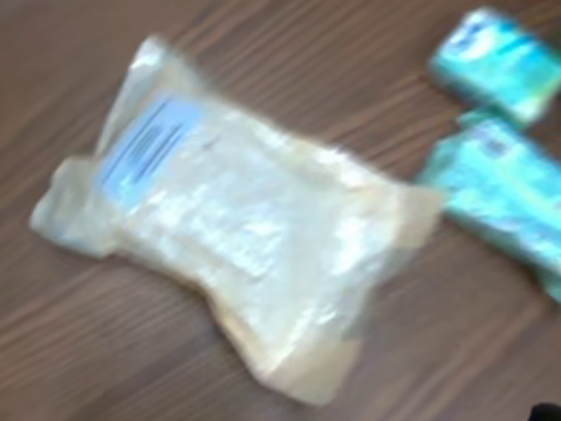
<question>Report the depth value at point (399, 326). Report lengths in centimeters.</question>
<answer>39 cm</answer>
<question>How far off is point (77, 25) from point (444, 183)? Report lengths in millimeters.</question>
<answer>271 mm</answer>
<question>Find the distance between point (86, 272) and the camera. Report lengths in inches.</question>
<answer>15 in</answer>
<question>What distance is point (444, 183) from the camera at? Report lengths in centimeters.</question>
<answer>39 cm</answer>
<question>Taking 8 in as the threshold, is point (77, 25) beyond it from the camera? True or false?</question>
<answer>true</answer>
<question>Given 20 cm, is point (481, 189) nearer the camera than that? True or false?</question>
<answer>false</answer>
